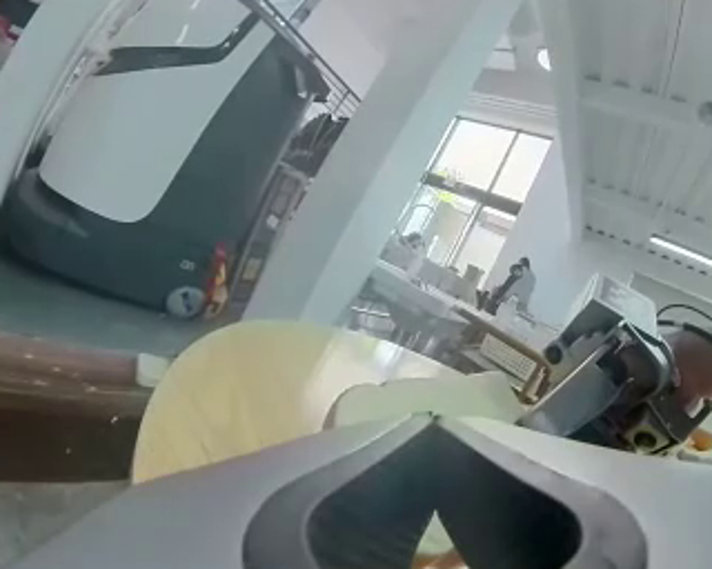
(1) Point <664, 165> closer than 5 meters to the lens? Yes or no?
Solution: Yes.
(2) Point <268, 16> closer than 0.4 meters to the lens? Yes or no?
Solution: No.
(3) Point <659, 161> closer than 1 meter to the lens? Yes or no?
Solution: No.
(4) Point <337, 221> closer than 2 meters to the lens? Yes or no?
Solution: Yes.
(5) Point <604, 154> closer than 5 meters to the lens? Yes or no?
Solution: Yes.
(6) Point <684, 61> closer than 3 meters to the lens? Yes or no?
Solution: Yes.
